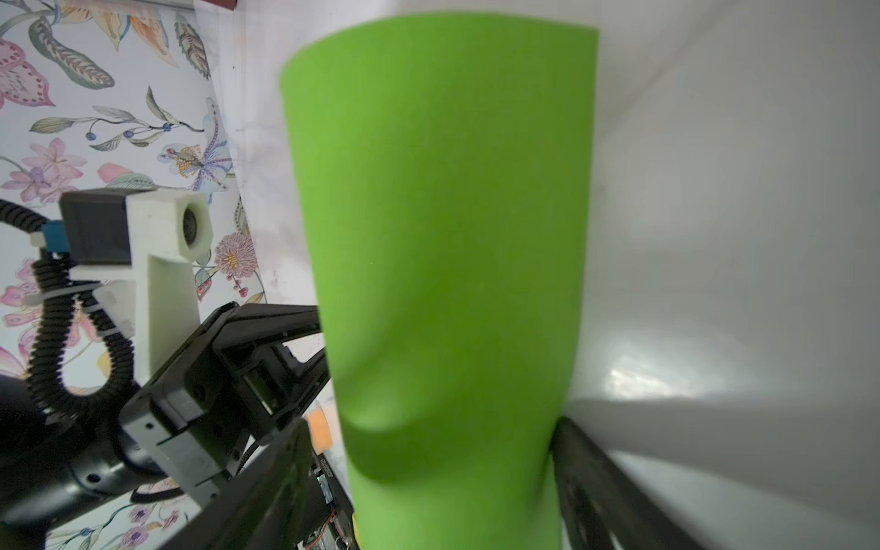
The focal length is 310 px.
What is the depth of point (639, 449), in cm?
7.7
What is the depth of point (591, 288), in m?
0.078
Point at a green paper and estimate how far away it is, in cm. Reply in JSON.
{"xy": [438, 109], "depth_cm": 6.1}
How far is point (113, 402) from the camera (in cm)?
16.2
